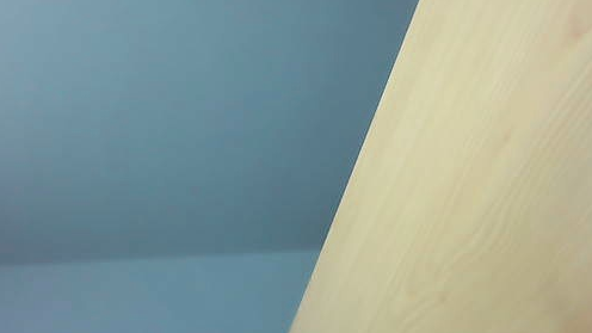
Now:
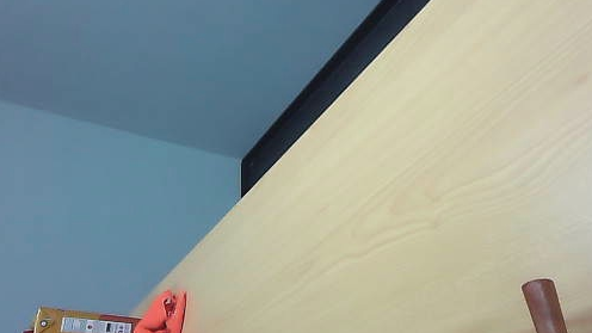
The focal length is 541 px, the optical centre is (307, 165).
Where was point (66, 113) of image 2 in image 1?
[156, 254]
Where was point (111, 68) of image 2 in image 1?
[182, 202]
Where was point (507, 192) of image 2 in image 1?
[486, 254]
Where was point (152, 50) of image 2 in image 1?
[212, 175]
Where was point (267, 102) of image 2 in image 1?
[331, 187]
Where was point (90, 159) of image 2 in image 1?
[186, 289]
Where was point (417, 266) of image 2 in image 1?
out of view
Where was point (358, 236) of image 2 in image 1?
[392, 322]
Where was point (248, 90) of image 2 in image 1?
[309, 182]
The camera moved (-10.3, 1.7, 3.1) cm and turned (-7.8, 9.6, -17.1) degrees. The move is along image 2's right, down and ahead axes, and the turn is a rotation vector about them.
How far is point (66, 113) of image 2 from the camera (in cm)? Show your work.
In image 1: (156, 254)
Lens distortion: small
Without the rotation = (156, 254) rotated by (7.8, -9.6, 17.1) degrees = (45, 119)
Disparity in x = 45 − 66 = -21 px
Pixels from centre = 45 − 307 = -262 px
Depth = (focal length × move right − pixels from centre × move ahead) ÷ disparity = (541 × (-10.3) − (-262) × 3.1) ÷ (-21) = (-5572.3 − (-812.2)) ÷ (-21) = -4760.1 ÷ (-21) = 226.7 cm
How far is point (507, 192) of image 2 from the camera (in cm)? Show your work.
In image 1: (486, 254)
Lens distortion: small
Without the rotation = (486, 254) rotated by (7.8, -9.6, 17.1) degrees = (368, 212)
Disparity in x = 368 − 507 = -139 px
Pixels from centre = 368 − 307 = 61 px
Depth = (focal length × move right − pixels from centre × move ahead) ÷ disparity = (541 × (-10.3) − 61 × 3.1) ÷ (-139) = (-5572.3 − 189.1) ÷ (-139) = -5761.4 ÷ (-139) = 41.4 cm
